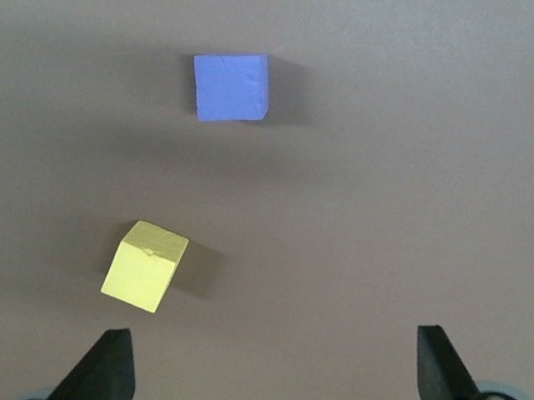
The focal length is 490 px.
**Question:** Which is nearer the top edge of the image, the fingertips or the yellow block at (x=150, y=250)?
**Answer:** the yellow block at (x=150, y=250)

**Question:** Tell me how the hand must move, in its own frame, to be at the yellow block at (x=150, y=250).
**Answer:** 14.4 cm left, 7.0 cm down, 31.6 cm forward

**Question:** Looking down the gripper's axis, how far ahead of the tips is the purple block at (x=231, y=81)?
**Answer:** 28.4 cm

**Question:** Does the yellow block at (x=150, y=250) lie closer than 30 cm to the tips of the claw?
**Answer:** no

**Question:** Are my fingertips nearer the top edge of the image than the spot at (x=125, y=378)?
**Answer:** yes

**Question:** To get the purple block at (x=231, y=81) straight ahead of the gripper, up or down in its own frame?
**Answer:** up

